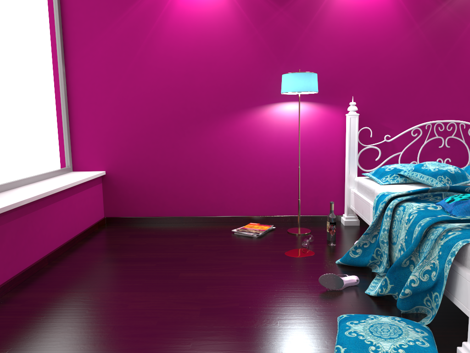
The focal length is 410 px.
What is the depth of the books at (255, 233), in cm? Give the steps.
Endpoints: (234, 233), (275, 227)
Physical size ≈ 35.7 cm
Apparent size = √((275 − 234)² + (233 − 227)²) = 41 px
Depth = focal length × physical size / apparent size = 410 × 35.7 / 41 = 357.0 cm
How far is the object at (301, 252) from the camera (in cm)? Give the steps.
Endpoints: (285, 254), (313, 251)
Physical size ≈ 20.2 cm
Apparent size = √((313 − 285)² + (254 − 251)²) = 28 px
Depth = focal length × physical size / apparent size = 410 × 20.2 / 28 = 295.8 cm
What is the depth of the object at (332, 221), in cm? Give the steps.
Endpoints: (332, 201), (330, 241)
Physical size ≈ 31.6 cm
Apparent size = √((332 − 330)² + (241 − 201)²) = 40 px
Depth = focal length × physical size / apparent size = 410 × 31.6 / 40 = 323.9 cm
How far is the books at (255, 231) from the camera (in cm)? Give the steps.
Endpoints: (232, 230), (274, 228)
Physical size ≈ 37.0 cm
Apparent size = √((274 − 232)² + (230 − 228)²) = 42 px
Depth = focal length × physical size / apparent size = 410 × 37.0 / 42 = 361.2 cm
